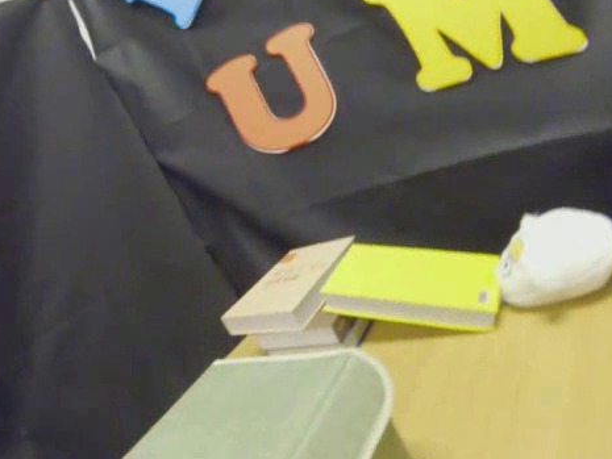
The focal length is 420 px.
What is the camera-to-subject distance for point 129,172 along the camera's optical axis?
42.93 inches

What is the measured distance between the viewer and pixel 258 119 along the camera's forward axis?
0.932 meters

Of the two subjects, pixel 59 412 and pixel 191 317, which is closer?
pixel 59 412

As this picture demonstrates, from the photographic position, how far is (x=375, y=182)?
854mm

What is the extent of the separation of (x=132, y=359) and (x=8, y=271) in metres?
0.421

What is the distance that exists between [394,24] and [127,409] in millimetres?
1176

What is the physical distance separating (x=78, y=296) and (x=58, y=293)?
53mm

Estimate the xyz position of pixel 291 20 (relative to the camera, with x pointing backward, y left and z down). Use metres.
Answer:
(-0.783, 0.027, -0.509)

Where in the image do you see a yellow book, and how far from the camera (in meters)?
[417,286], 0.571 meters

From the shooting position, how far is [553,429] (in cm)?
31.2

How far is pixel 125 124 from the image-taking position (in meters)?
1.110

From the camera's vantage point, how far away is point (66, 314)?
916mm

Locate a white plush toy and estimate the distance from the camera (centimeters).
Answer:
(562,257), 47.1 centimeters

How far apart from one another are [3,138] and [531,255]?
1.216 meters

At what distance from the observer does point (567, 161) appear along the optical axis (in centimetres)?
63.7

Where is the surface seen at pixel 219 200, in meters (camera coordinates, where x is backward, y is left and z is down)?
(-1.084, 0.222, -0.090)

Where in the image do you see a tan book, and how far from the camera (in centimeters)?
(288, 286), 64.7 centimeters

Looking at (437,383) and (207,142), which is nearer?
(437,383)

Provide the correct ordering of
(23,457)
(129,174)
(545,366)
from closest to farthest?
(545,366) → (23,457) → (129,174)

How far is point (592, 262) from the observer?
45.3cm

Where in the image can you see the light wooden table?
[591,384]
